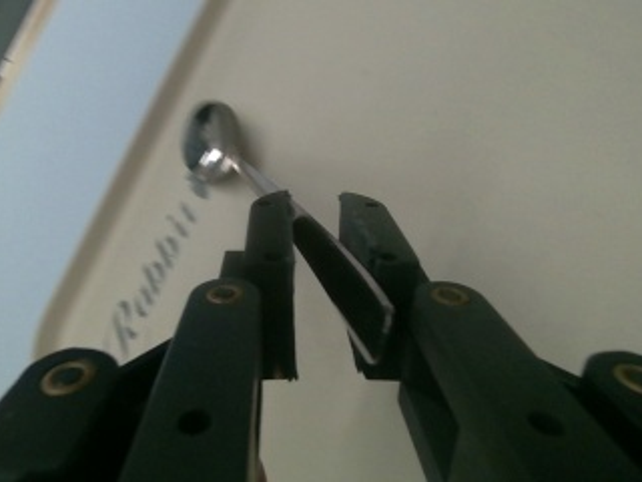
- What's the range from the camera to the spoon seen at 211,151? (in mm) Reply in plain English.
- I'd estimate 190 millimeters.
- Can you see whether point 197,322 or point 518,310 is farther from the camera? Reply in plain English.
- It's point 518,310.
- Next: point 75,382 or point 305,384, which is closer to the camera? Reply in plain English.
- Point 75,382, I think.
- How far are the spoon seen at 211,151 and point 305,384 from each other? (in mm) Reply in plain English.
- Close to 107 millimeters.
- Tell me the distance between the camera and point 542,280. (in mm) Reply in plain English.
- It's roughly 128 millimeters from the lens.
- How far back from the lens is point 446,308? (in mm) Reply in plain English.
- About 76 millimeters.
